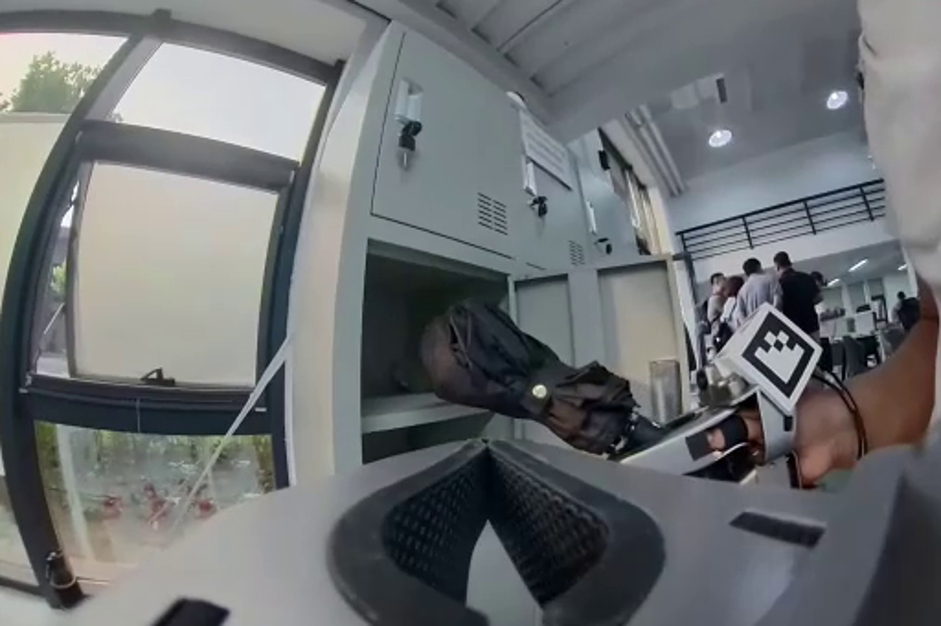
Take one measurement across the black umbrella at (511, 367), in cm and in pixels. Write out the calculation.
Actual span ~ 21.3 cm
Edge pixels: (423, 335), (637, 414)
Span in the image = sqrt((637 - 423)**2 + (414 - 335)**2) = 228 px
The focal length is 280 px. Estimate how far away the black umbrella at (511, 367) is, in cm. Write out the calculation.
Distance from the camera = focal length * actual span / span in the image = 280 * 21.3 / 228 = 26.2 cm
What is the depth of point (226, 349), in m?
0.776
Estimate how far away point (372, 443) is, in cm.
66.3
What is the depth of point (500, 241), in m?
0.477
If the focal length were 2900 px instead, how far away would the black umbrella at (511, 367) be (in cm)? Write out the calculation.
Distance from the camera = focal length * actual span / span in the image = 2900 * 21.3 / 228 = 270.9 cm
